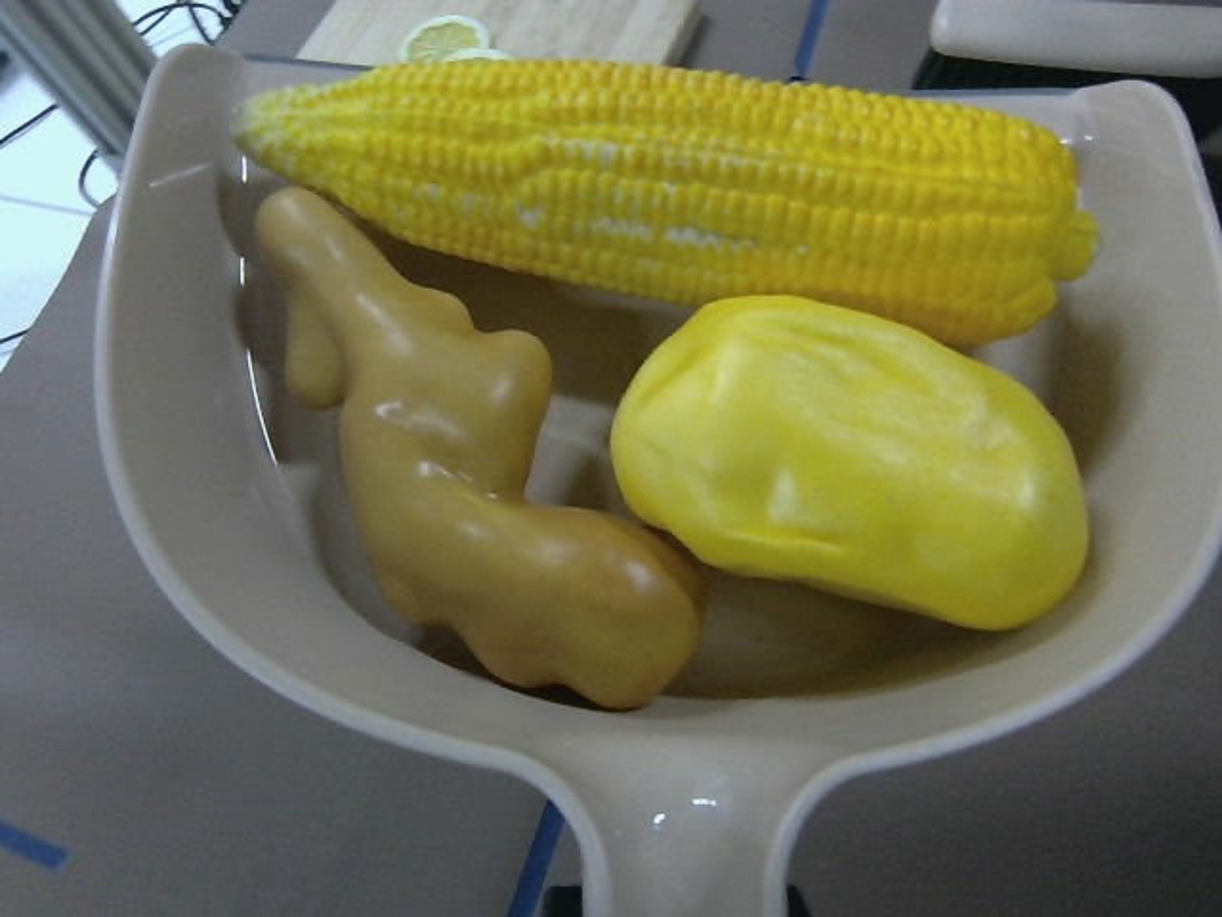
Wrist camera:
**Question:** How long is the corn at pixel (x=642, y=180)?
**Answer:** 0.179 m

